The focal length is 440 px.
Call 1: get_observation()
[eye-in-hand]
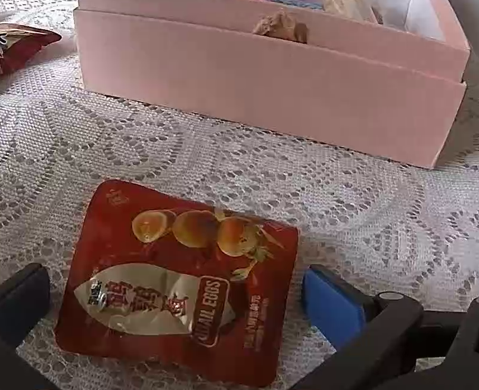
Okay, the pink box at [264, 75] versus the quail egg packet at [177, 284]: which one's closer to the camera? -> the quail egg packet
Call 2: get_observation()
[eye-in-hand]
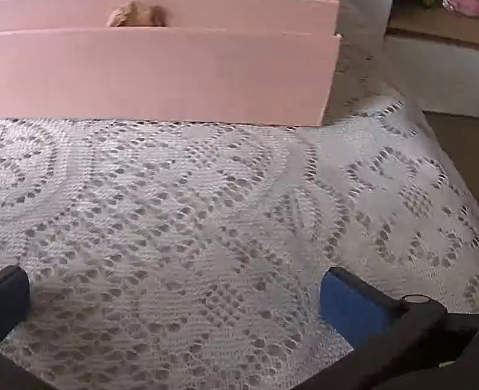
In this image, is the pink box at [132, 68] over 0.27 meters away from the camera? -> nope
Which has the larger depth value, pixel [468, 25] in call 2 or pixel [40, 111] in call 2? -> pixel [468, 25] in call 2
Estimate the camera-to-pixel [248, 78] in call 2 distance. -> approximately 0.197 meters
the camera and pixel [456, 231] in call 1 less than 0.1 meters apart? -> nope
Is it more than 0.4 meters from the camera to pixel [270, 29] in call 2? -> nope
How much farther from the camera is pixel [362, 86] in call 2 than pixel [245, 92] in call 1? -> 0.034 meters
